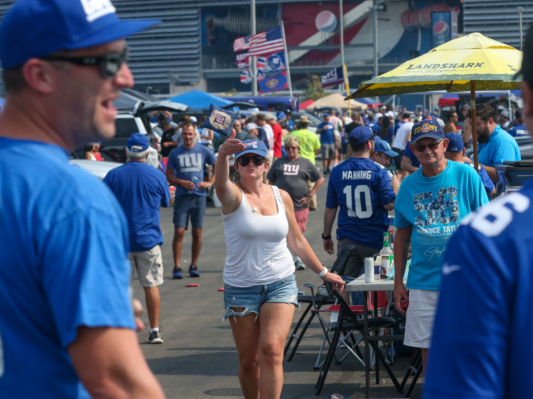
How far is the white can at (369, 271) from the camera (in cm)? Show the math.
Edges: (369, 257), (369, 283)
Actual size ≈ 21.5 cm
Apparent size = 283 − 257 = 26 px
Focal length ≈ 1460 px
Depth = focal length × actual size ÷ apparent size = 1460 × 21.5 ÷ 26 = 1207.3 cm
